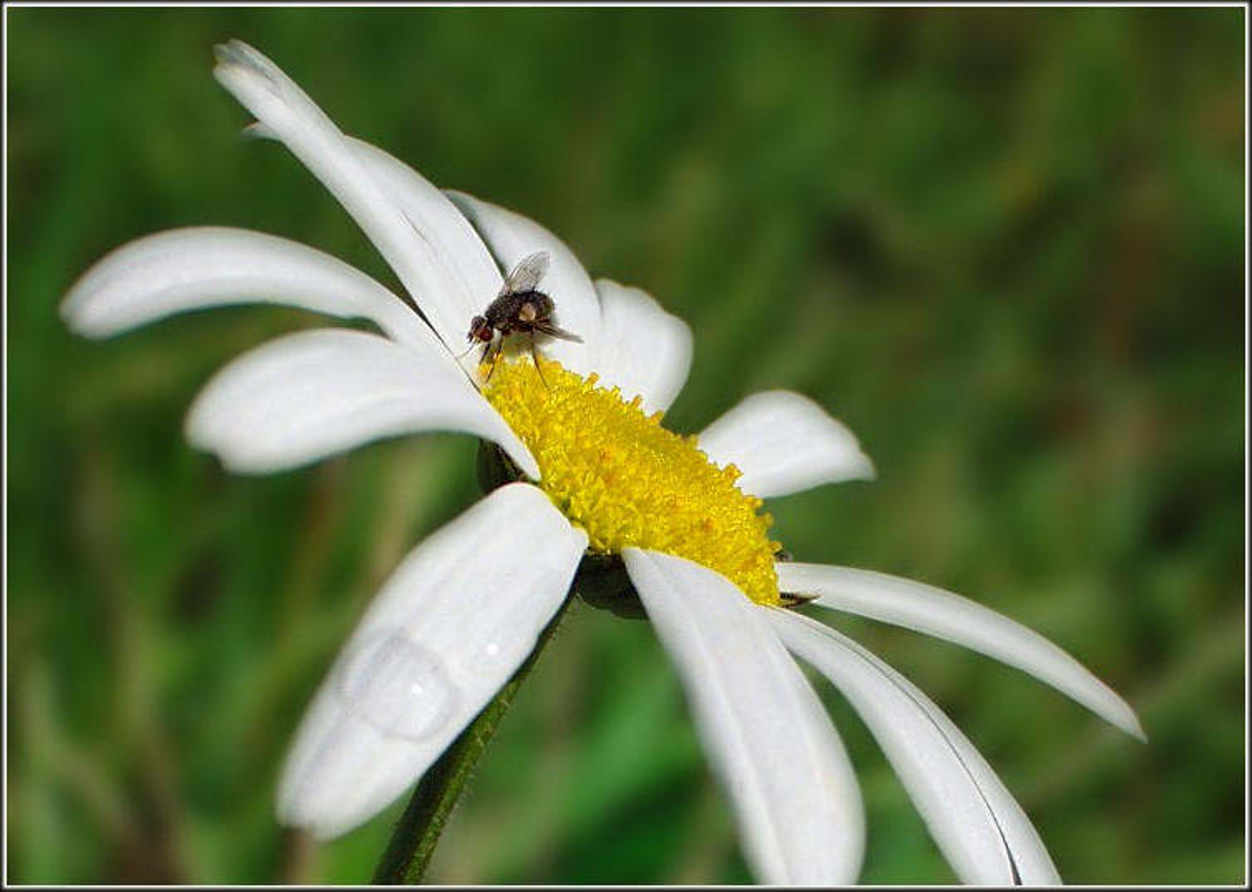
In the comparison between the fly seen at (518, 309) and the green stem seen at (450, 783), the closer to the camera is the green stem.
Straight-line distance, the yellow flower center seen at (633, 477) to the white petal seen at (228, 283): two centimetres.
